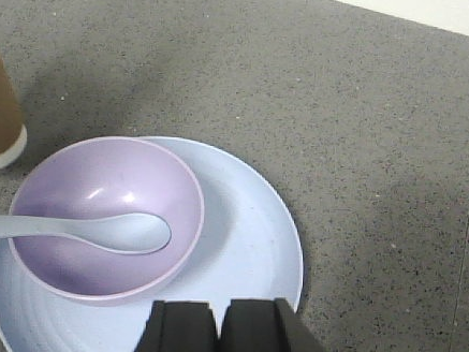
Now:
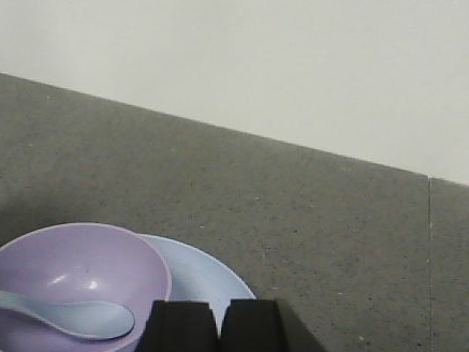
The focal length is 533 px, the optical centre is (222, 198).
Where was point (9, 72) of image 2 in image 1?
out of view
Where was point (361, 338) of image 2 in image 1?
[393, 246]
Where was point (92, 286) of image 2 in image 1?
[129, 198]
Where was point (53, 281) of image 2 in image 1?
[90, 195]
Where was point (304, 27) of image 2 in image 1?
out of view
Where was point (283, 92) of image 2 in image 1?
out of view
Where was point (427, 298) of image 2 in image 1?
[468, 201]
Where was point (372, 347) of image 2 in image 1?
[404, 255]
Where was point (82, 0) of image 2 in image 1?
out of view
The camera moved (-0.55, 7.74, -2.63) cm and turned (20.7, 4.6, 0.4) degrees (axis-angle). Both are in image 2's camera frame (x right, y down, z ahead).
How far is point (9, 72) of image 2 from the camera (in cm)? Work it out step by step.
Match in image 1: out of view, so can't triangulate
Estimated depth ≈ 76.2 cm
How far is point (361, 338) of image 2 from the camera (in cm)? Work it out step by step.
Match in image 1: (393, 246)
Lens distortion: small
Without the rotation = (393, 246) rotated by (-20.7, -4.6, -0.4) degrees = (363, 451)
Parallax in y = 451 - 338 = 113 px
Pixels from centre = 451 - 198 = 253 px
Depth = (focal length × move down - pixels from centre × move ahead) / parallax = (533 × 7.74 - 253 × (-2.63)) / 113 = (4125.42 - (-665.39)) / 113 = 4790.81 / 113 = 42.4 cm
